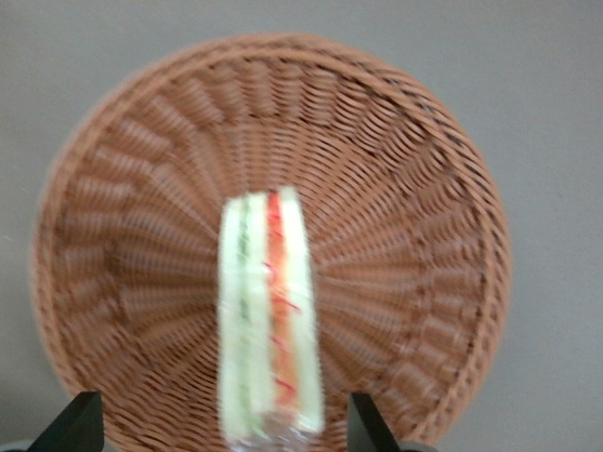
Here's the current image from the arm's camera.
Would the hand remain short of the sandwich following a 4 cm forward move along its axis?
yes
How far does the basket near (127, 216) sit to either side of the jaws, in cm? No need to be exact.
8 to the left
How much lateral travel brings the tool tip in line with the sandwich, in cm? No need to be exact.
2 to the right
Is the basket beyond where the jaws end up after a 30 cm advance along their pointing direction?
no
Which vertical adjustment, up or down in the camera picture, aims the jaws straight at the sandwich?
up
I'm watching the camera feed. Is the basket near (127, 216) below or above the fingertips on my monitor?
above
